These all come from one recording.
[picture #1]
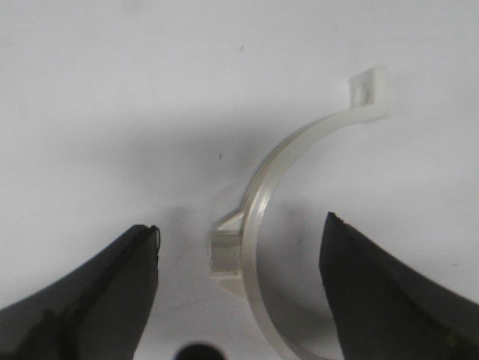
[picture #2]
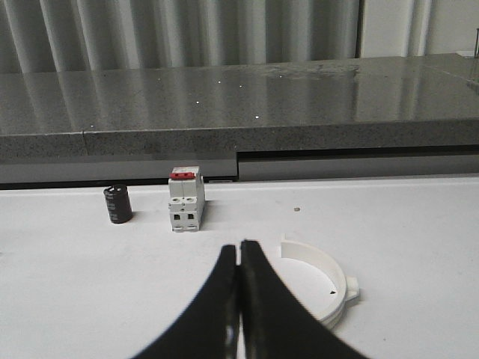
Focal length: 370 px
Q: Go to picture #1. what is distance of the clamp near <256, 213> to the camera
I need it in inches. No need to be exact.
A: 6 inches
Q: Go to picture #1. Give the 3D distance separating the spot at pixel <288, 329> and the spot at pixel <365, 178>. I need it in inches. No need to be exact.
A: 3 inches
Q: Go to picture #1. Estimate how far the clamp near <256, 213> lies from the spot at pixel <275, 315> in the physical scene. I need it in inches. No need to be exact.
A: 2 inches
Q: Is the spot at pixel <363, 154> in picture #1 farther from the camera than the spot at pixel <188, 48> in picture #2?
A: no
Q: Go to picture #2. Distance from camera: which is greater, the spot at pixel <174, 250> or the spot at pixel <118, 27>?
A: the spot at pixel <118, 27>
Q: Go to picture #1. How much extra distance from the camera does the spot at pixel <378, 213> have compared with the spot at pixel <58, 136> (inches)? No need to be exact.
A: 1 inch
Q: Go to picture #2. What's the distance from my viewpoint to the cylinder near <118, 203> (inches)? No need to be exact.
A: 19 inches
